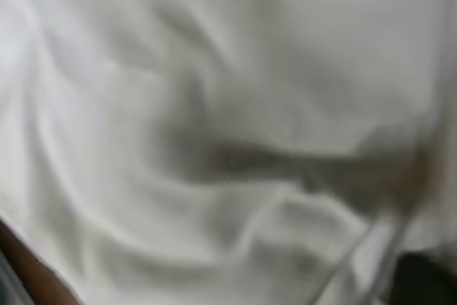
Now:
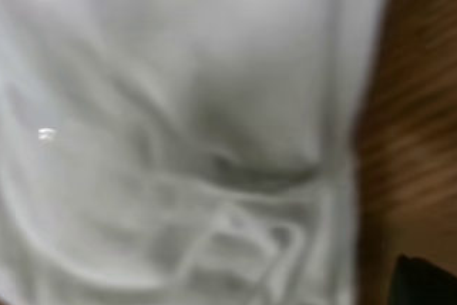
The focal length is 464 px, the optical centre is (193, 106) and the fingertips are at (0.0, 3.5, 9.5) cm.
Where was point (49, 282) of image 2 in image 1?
[95, 251]
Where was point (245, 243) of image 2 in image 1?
[322, 213]
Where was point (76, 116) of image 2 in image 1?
[117, 59]
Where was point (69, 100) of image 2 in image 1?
[111, 39]
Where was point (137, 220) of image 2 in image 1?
[190, 183]
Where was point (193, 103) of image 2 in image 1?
[258, 32]
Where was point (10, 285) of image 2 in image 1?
[57, 252]
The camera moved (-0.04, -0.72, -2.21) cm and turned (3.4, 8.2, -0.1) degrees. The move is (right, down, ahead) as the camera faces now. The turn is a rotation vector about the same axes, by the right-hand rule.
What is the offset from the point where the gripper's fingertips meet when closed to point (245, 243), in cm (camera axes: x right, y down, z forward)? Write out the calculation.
Match in image 1: (322, 213)
Lens distortion: small
Corrected for the turn = (322, 213) rotated by (-3.4, -8.2, 0.1) degrees = (254, 239)
Disparity in x = 254 − 245 = 9 px, too small to triangulate
Depth by eye ≈ 12.0 cm
Right of the camera = (x − centre x) × depth ÷ focal length = (245 − 193) × 12.0 ÷ 464 = 1.3 cm
Down from the camera = (y − centre y) × depth ÷ focal length = (243 − 106) × 12.0 ÷ 464 = 3.5 cm
From the fingertips = (right, down, depth) − fingertips = (1.3, 3.5, 12.0) − (0.0, 3.5, 9.5) = (1.3, 0.0, 2.5) cm
Between the fingers? no
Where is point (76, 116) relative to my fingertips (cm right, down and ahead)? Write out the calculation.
Match in image 1: (117, 59)
Lens distortion: small
Corrected for the turn = (117, 59) rotated by (-3.4, -8.2, 0.1) degrees = (47, 85)
Disparity in y = 85 − 116 = -31 px
Pixels from centre = 85 − 106 = -21 px
Depth = (focal length × move down − pixels from centre × move ahead) ÷ disparity = (464 × (-0.72) − (-21) × (-2.21)) ÷ (-31) = (-334.08 − 46.41) ÷ (-31) = -380.49 ÷ (-31) = 12.3 cm
Right of the camera = (x − centre x) × depth ÷ focal length = (76 − 193) × 12.3 ÷ 464 = -3.1 cm
Down from the camera = (y − centre y) × depth ÷ focal length = (116 − 106) × 12.3 ÷ 464 = 0.3 cm
From the fingertips = (right, down, depth) − fingertips = (-3.1, 0.3, 12.3) − (0.0, 3.5, 9.5) = (-3.1, -3.2, 2.8) cm
Between the fingers? no
